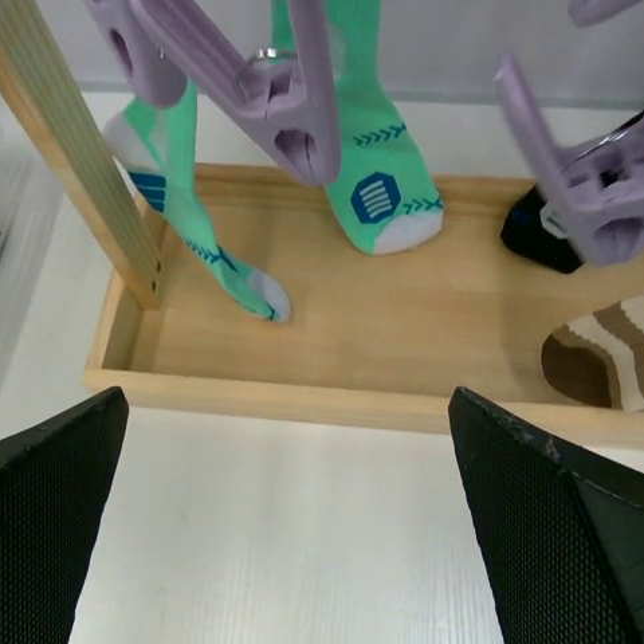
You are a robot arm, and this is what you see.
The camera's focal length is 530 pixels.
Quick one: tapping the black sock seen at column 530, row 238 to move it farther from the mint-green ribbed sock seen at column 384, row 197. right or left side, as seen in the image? left
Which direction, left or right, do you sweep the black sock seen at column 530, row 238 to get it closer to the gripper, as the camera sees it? left
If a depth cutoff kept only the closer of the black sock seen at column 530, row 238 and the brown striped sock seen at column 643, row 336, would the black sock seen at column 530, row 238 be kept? no
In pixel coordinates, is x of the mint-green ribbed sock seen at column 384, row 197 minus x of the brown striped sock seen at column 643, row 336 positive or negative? negative
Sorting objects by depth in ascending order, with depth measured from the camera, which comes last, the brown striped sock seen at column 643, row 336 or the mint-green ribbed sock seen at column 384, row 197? the mint-green ribbed sock
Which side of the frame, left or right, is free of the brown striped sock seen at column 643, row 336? left
